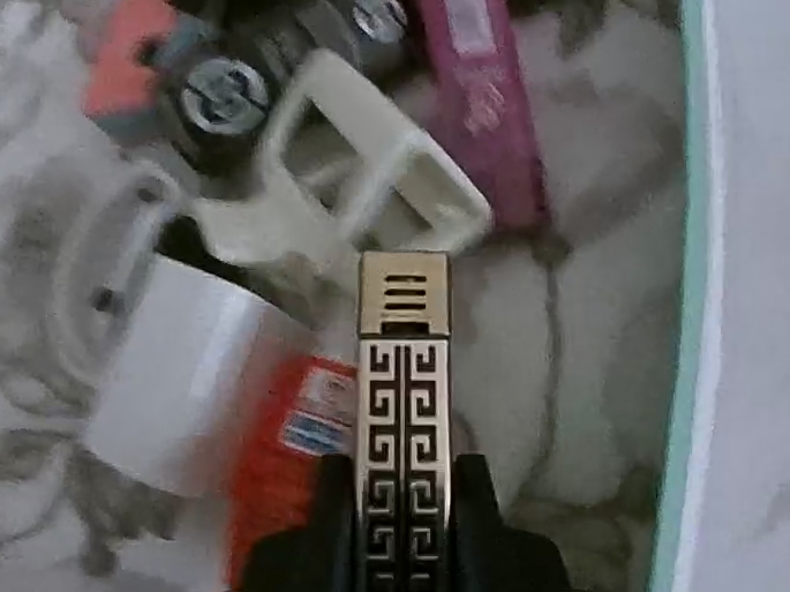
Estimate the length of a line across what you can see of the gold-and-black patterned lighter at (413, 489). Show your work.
Actual size ≈ 1.4 cm
Opposite edges: (358, 489), (451, 490)
Apparent size = √((451 - 358)² + (490 - 489)²) = 93 px
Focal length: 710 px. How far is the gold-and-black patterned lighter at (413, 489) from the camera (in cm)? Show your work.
Depth = focal length · actual size / apparent size = 710 · 1.4 / 93 = 10.7 cm
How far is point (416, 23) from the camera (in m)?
0.171
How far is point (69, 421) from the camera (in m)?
0.183
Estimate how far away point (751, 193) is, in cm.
14.1
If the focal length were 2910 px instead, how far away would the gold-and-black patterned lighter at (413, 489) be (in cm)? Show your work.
Depth = focal length · actual size / apparent size = 2910 · 1.4 / 93 = 43.8 cm
